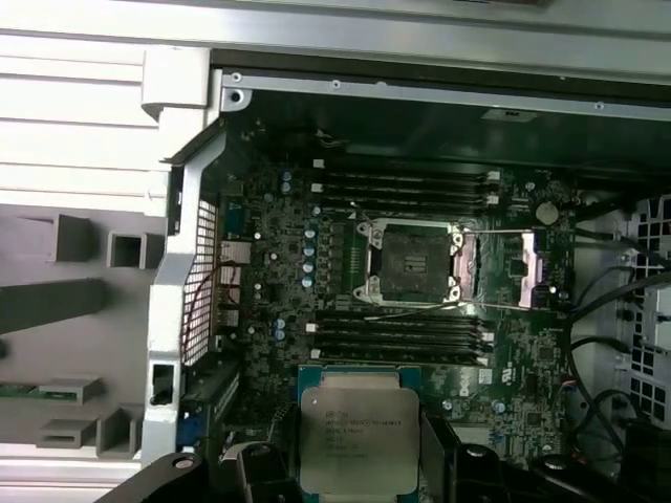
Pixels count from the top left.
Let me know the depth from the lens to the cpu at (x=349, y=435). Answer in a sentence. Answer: Looking through the camera, the cpu at (x=349, y=435) is about 14.9 centimeters away.
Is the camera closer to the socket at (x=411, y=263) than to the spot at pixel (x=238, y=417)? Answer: nope
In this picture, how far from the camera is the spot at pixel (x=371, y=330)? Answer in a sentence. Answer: From where the picture was taken, the spot at pixel (x=371, y=330) is about 35.7 centimeters away.
